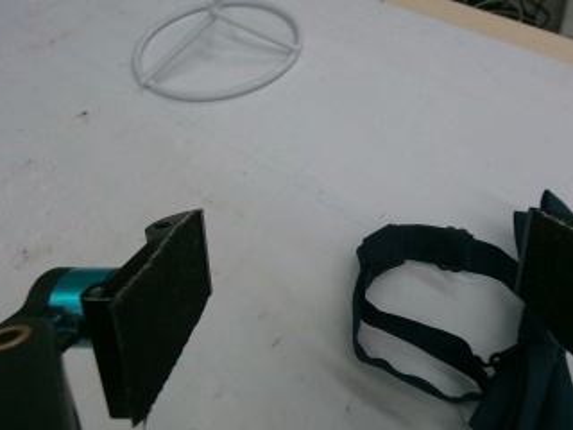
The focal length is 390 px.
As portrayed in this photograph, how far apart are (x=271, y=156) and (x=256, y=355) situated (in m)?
0.122

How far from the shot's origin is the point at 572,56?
0.296 metres

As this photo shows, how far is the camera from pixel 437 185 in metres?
0.219

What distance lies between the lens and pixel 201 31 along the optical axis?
341mm

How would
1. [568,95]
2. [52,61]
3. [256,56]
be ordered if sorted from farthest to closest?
[52,61], [256,56], [568,95]

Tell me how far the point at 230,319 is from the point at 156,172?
11.2 centimetres

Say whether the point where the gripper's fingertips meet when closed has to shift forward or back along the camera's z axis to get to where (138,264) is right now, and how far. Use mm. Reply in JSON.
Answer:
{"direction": "back", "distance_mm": 37}

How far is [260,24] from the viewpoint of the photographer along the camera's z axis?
33.9 centimetres

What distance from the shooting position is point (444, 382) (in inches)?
6.33

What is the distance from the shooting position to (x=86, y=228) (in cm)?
23.4

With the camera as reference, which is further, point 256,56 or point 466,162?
point 256,56

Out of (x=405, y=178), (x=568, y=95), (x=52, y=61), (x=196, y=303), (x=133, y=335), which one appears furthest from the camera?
(x=52, y=61)

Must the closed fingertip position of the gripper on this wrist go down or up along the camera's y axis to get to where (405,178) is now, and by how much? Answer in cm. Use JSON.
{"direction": "up", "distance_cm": 2.8}

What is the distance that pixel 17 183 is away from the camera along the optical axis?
26.1cm

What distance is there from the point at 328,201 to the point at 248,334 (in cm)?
8.5

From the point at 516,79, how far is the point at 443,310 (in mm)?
186

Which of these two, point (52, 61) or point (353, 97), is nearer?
point (353, 97)

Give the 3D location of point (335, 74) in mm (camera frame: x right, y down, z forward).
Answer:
(37, -104, 287)

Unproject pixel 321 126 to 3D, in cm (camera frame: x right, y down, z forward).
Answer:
(2.4, -5.9, 25.8)

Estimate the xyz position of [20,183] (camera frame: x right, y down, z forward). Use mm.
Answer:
(-167, -20, 261)

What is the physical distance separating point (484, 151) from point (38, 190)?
0.277 meters

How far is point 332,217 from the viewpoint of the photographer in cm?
21.6

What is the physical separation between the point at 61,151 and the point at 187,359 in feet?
0.578

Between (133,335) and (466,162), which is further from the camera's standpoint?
(466,162)

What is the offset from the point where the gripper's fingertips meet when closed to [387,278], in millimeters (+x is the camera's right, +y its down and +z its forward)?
(32, 26, 80)

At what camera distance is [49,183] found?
0.258m

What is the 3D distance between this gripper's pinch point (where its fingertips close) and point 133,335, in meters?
0.064
